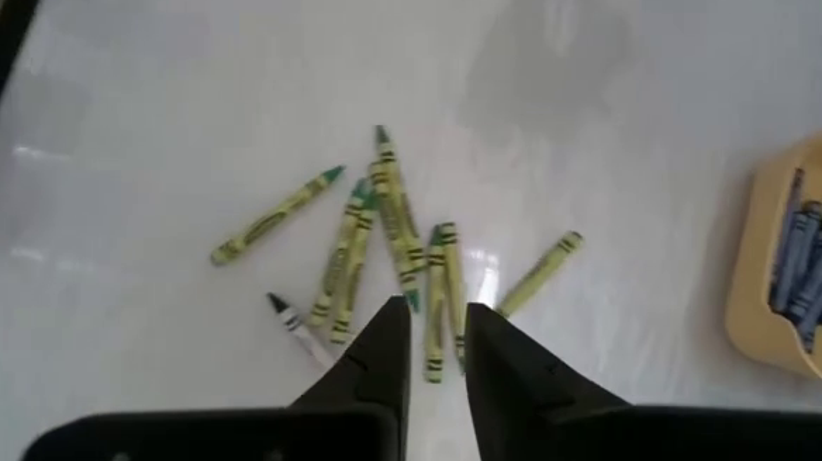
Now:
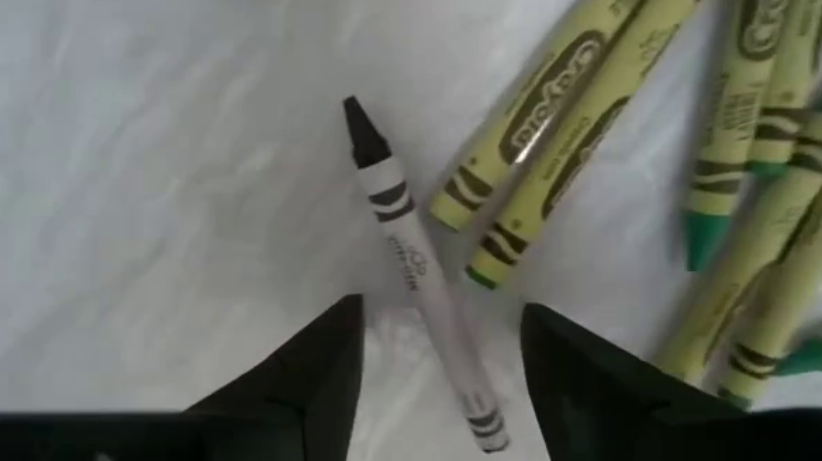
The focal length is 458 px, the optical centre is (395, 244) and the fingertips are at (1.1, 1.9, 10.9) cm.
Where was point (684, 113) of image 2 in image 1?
[389, 258]
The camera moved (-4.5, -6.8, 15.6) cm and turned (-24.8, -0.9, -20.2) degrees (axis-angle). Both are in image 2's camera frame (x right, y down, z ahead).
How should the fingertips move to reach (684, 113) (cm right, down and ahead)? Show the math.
In image 1: (389, 258)
Lens distortion: small
Corrected for the turn = (389, 258) rotated by (24.8, 0.9, 20.2) degrees = (428, 52)
Disparity in x = 428 − 684 = -256 px
Pixels from centre = 428 − 395 = 33 px
Depth = (focal length × move right − pixels from centre × move ahead) / disparity = (458 × (-4.5) − 33 × 15.6) / (-256) = (-2061 − 514.8) / (-256) = -2575.8 / (-256) = 10.1 cm
Right of the camera = (x − centre x) × depth / focal length = (684 − 395) × 10.1 / 458 = 6.4 cm
Down from the camera = (y − centre y) × depth / focal length = (113 − 244) × 10.1 / 458 = -2.9 cm
From the fingertips = (right, down, depth) − fingertips = (6.4, -2.9, 10.1) − (1.1, 1.9, 10.9) = (5.3, -4.8, -0.8) cm
Between the fingers? no
